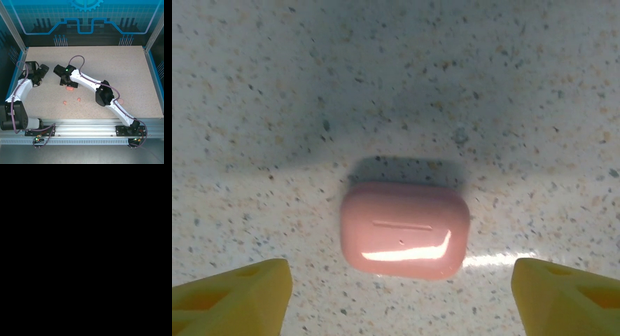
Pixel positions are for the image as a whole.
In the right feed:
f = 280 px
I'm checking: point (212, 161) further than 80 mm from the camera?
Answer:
yes
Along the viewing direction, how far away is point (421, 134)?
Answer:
130 mm
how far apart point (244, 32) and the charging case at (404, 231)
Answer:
119 mm
